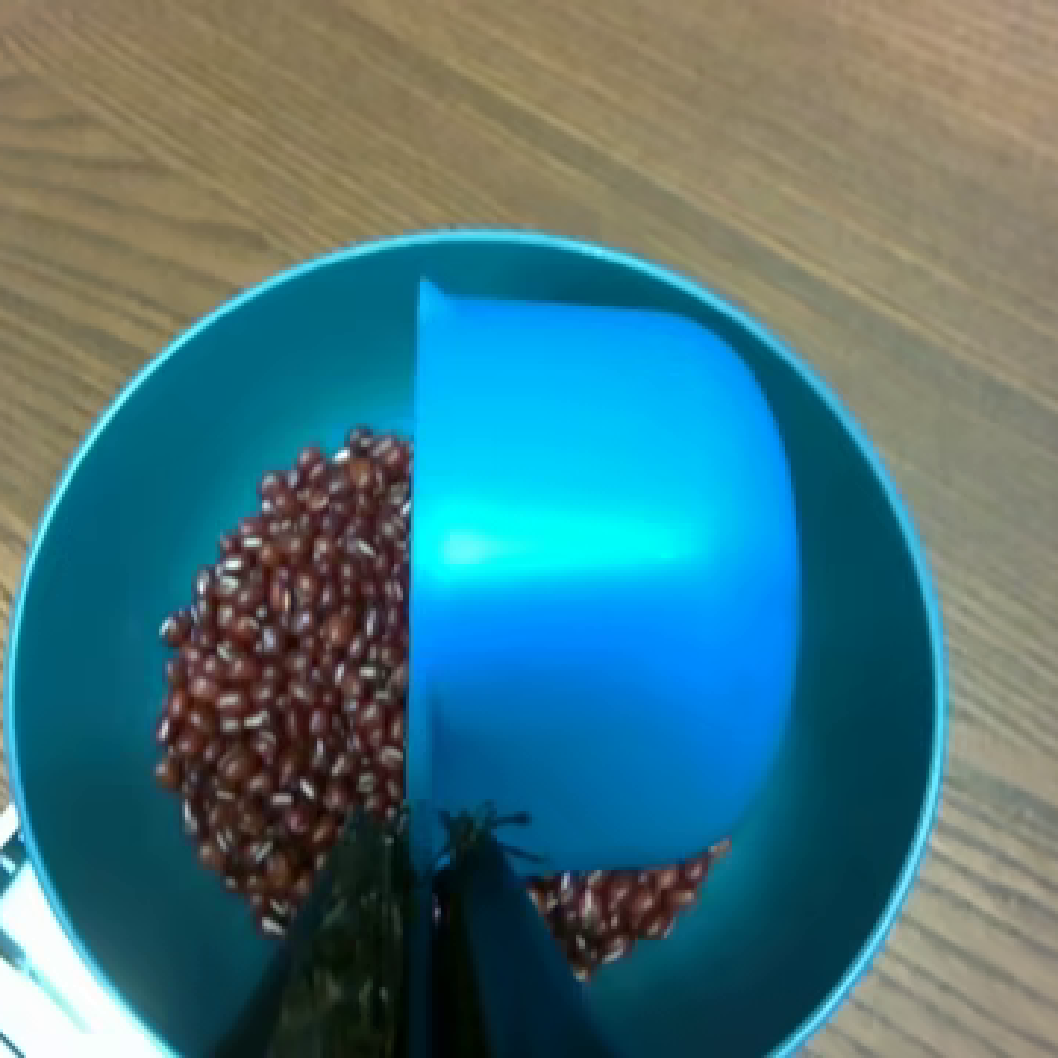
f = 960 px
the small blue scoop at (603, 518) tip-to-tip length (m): 0.073
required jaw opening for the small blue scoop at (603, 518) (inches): 1.8
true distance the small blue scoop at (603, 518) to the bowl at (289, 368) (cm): 12.1
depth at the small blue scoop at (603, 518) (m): 0.106
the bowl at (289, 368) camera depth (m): 0.211
